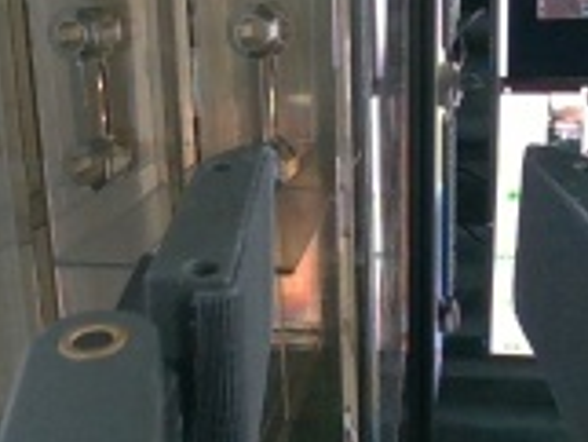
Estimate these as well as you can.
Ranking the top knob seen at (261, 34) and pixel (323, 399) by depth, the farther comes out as pixel (323, 399).
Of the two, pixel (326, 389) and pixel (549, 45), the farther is pixel (549, 45).
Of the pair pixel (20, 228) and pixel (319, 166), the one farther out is pixel (20, 228).
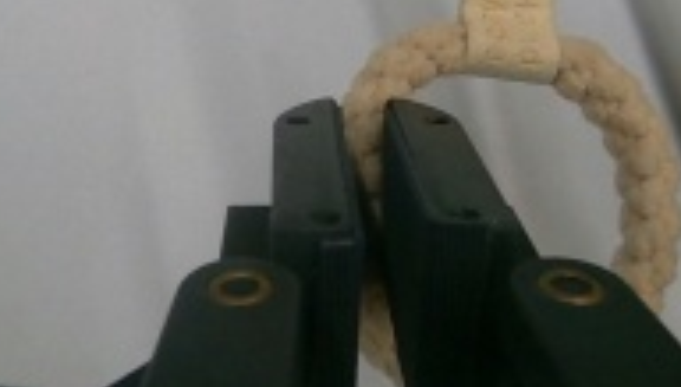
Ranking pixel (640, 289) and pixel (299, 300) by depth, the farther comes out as pixel (640, 289).
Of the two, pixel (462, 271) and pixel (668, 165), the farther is pixel (668, 165).
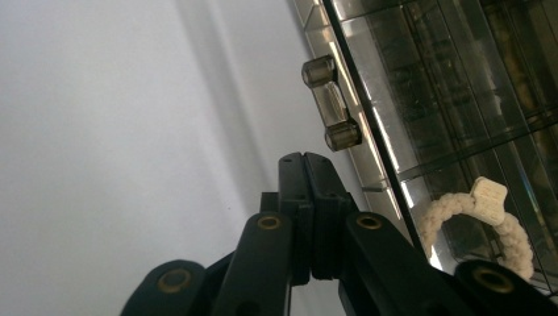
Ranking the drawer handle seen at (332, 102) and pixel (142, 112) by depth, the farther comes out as pixel (142, 112).
